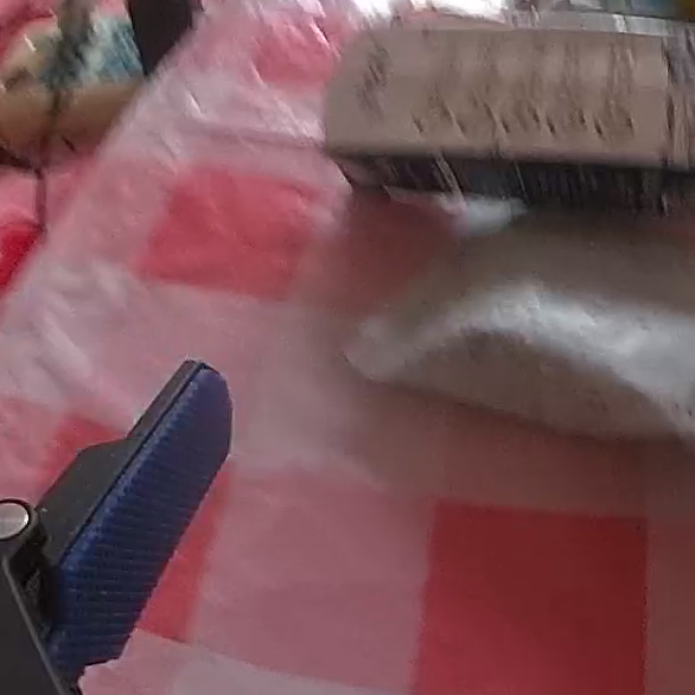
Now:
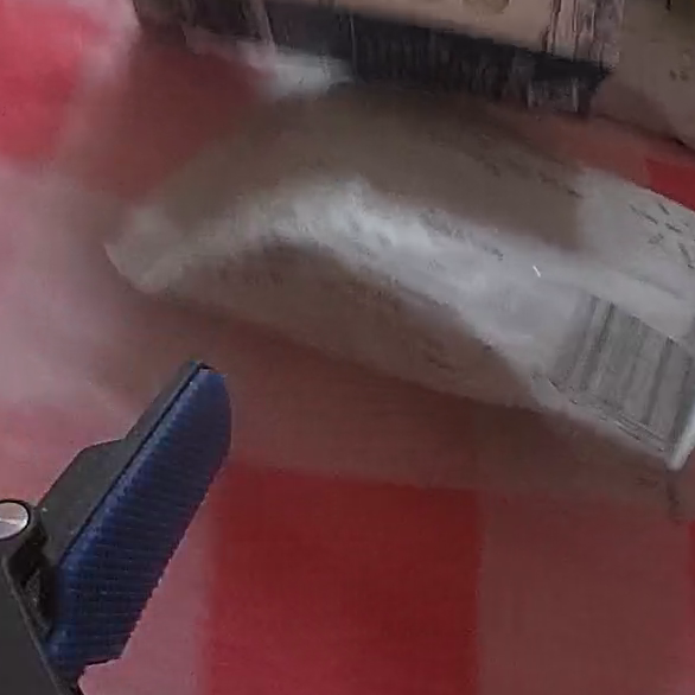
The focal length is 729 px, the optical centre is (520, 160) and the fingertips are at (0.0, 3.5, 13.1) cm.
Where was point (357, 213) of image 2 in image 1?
[534, 306]
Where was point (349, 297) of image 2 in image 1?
[531, 368]
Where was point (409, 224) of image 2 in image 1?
[574, 310]
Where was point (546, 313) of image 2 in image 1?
[681, 363]
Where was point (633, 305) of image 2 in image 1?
out of view
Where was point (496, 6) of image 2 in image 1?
[624, 137]
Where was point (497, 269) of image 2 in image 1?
[643, 335]
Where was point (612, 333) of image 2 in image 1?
out of view
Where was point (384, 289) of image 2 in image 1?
[556, 359]
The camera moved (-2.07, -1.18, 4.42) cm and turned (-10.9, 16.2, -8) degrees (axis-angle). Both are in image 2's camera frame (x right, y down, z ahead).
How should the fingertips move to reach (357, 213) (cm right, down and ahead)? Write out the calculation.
In image 1: (534, 306)
Lens distortion: small
Corrected for the turn = (534, 306) rotated by (10.9, -16.2, 8) degrees = (314, 154)
Parallax in y = 154 − 213 = -59 px
Pixels from centre = 154 − 160 = -6 px
Depth = (focal length × move down − pixels from centre × move ahead) / parallax = (729 × (-1.18) − (-6) × 4.42) / (-59) = (-860.22 − (-26.52)) / (-59) = -833.7 / (-59) = 14.1 cm
Right of the camera = (x − centre x) × depth / focal length = (357 − 520) × 14.1 / 729 = -3.2 cm
Down from the camera = (y − centre y) × depth / focal length = (213 − 160) × 14.1 / 729 = 1.0 cm
Offset = (right, down, depth) − fingertips = (-3.2, 1.0, 14.1) − (0.0, 3.5, 13.1) = (-3.2, -2.5, 1.0) cm
Is that point where the fingertips would close? no
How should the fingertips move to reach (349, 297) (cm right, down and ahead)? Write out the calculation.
In image 1: (531, 368)
Lens distortion: small
Corrected for the turn = (531, 368) rotated by (10.9, -16.2, 8) degrees = (303, 214)
Parallax in y = 214 − 297 = -83 px
Pixels from centre = 214 − 160 = 54 px
Depth = (focal length × move down − pixels from centre × move ahead) / parallax = (729 × (-1.18) − 54 × 4.42) / (-83) = (-860.22 − 238.68) / (-83) = -1098.9 / (-83) = 13.2 cm
Right of the camera = (x − centre x) × depth / focal length = (349 − 520) × 13.2 / 729 = -3.1 cm
Down from the camera = (y − centre y) × depth / focal length = (297 − 160) × 13.2 / 729 = 2.5 cm
Offset = (right, down, depth) − fingertips = (-3.1, 2.5, 13.2) − (0.0, 3.5, 13.1) = (-3.1, -1.0, 0.1) cm
Is that point where the fingertips would close? maybe
